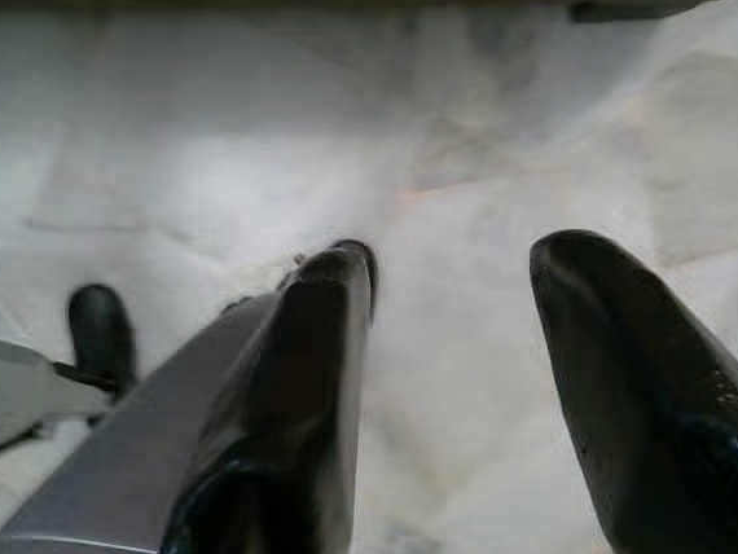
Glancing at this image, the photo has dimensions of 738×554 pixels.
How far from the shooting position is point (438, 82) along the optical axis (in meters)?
0.596

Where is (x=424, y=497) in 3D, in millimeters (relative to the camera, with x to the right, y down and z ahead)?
(68, 274, 653)

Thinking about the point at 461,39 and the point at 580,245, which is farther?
the point at 461,39

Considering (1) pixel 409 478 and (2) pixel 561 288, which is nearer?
(2) pixel 561 288

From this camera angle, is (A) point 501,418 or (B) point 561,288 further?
(A) point 501,418

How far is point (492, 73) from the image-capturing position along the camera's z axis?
0.596 m

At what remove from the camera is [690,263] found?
626mm

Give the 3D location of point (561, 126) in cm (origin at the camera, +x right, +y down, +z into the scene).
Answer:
(22.6, -17.7, 60.4)

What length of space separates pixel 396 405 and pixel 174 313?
29.0 centimetres

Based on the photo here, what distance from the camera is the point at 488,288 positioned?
0.620m

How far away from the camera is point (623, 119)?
60.5cm

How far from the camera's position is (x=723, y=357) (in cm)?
6.4

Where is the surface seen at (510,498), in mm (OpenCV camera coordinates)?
(176, 276, 653)

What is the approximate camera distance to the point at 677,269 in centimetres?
62.6

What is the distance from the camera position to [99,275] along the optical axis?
2.013 feet

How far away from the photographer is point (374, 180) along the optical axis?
0.606 m

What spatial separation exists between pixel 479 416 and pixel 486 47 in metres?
0.439

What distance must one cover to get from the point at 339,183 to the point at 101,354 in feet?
1.098

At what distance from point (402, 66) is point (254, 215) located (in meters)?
0.244

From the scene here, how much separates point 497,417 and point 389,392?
0.136 meters

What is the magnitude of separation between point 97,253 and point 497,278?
0.477 metres
